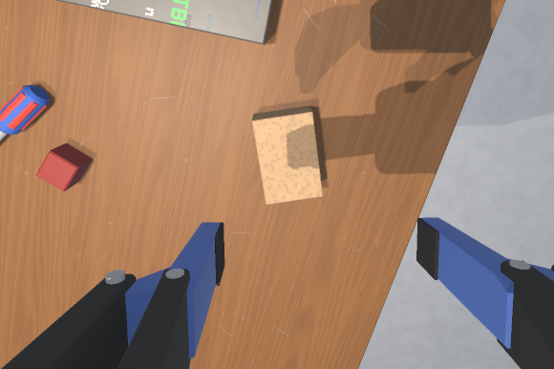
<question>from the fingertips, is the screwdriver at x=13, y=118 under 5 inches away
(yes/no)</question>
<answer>No.</answer>
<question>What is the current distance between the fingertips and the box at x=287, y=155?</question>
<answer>The gap from the gripper tips to the box at x=287, y=155 is around 17 centimetres.</answer>
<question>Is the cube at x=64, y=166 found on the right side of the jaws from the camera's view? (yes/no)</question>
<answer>No.</answer>
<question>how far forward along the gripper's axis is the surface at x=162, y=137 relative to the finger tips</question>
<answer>The approach depth from the fingertips to the surface at x=162, y=137 is about 20 centimetres.</answer>
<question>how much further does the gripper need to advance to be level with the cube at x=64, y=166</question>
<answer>The axial distance from the jaws to the cube at x=64, y=166 is 18 centimetres.</answer>
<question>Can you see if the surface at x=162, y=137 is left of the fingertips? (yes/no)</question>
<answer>Yes.</answer>
